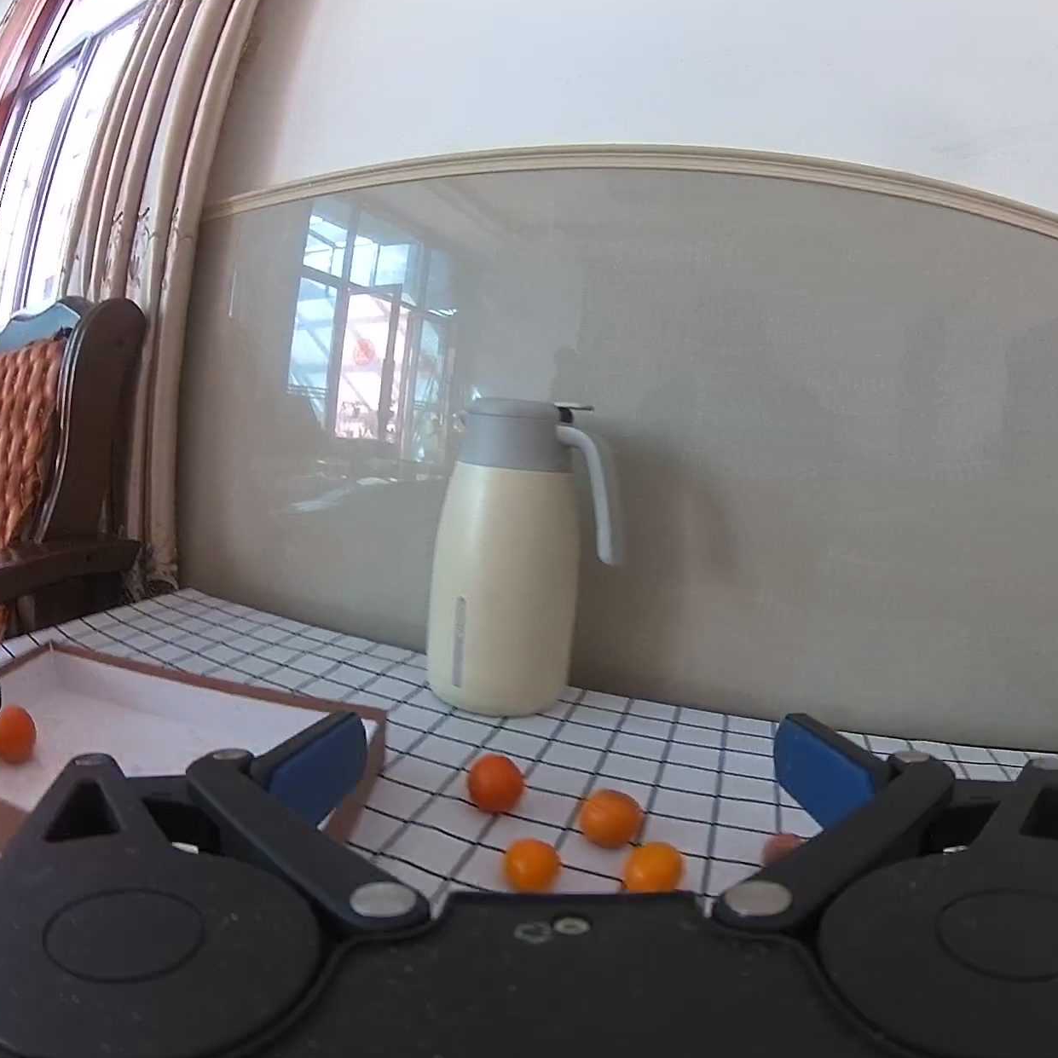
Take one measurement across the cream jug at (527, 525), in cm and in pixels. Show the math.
Physical size ≈ 27.5 cm
Edges: (509, 717), (539, 401)
Apparent size = √((539 - 509)² + (717 - 401)²) = 317 px
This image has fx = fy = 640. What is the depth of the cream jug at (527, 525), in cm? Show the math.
Depth = focal length × physical size / apparent size = 640 × 27.5 / 317 = 55.5 cm
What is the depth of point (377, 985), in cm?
4.4
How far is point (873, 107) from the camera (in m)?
0.508
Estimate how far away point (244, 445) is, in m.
0.768
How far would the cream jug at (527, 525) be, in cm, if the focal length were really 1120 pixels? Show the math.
Depth = focal length × physical size / apparent size = 1120 × 27.5 / 317 = 97.2 cm
